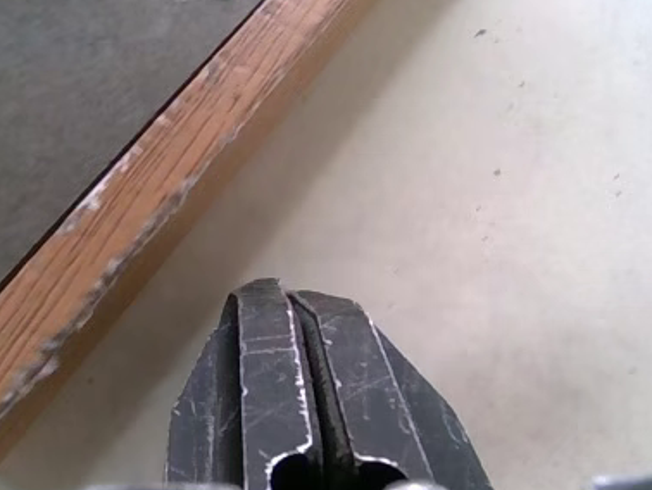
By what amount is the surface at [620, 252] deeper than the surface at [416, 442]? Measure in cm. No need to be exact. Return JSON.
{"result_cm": 7}
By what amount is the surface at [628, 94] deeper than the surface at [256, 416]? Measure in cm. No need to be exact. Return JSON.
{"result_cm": 8}
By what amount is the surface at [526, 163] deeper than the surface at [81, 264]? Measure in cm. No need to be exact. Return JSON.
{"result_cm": 6}
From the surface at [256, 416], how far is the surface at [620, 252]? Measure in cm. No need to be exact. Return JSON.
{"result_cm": 9}
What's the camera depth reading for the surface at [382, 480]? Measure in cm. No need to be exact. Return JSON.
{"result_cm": 6}
